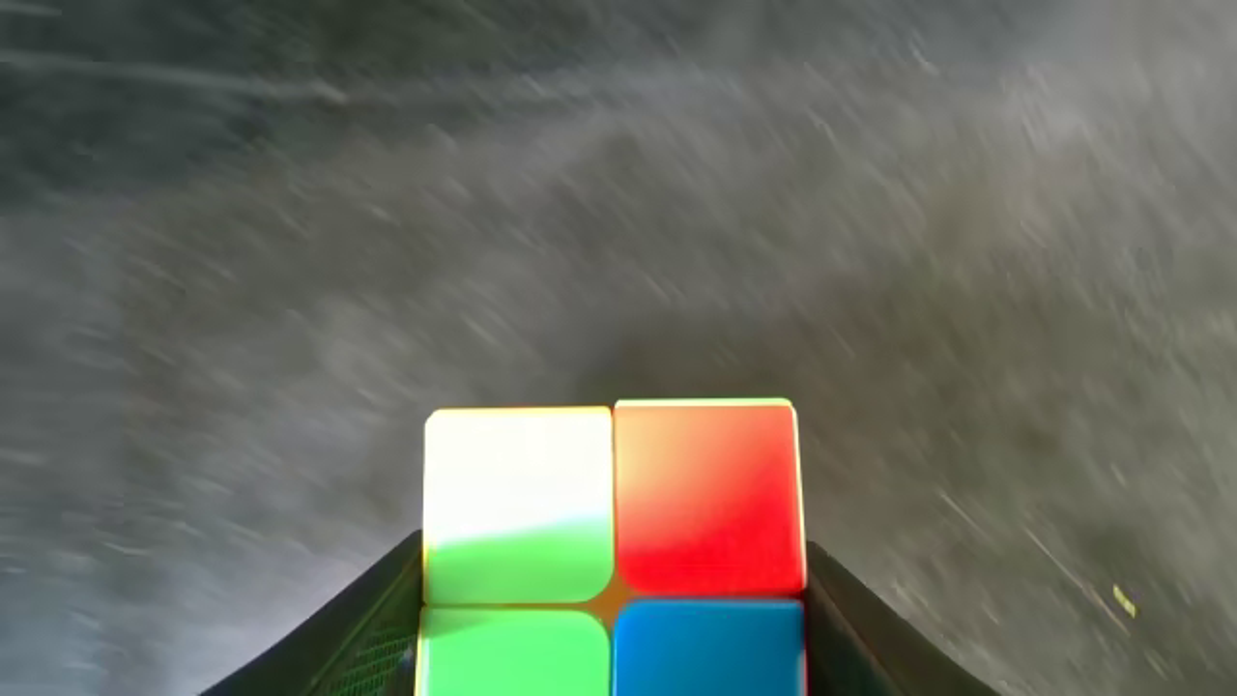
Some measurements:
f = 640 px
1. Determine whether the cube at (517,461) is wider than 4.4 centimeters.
No
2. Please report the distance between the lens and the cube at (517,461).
About 8.2 centimeters
